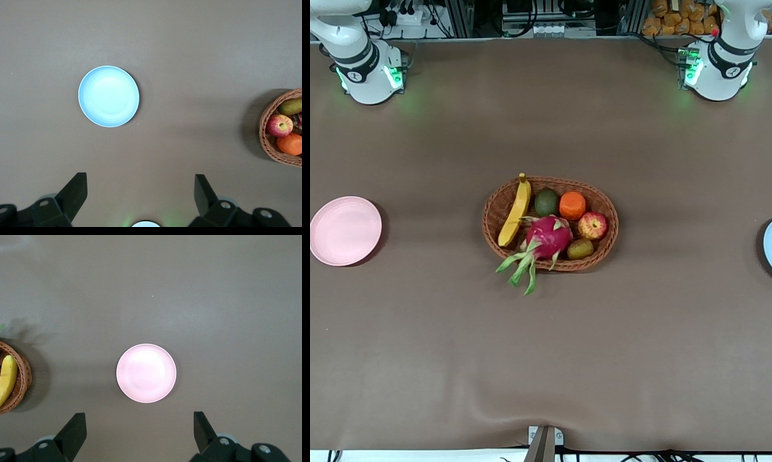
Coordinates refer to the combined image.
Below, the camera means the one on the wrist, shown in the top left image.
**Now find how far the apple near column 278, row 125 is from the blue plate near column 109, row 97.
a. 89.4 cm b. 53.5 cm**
b

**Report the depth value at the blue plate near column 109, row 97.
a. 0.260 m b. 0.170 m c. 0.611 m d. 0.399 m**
c

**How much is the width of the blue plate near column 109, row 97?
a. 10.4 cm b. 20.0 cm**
b

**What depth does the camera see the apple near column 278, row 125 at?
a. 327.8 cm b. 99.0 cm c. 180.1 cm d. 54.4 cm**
d

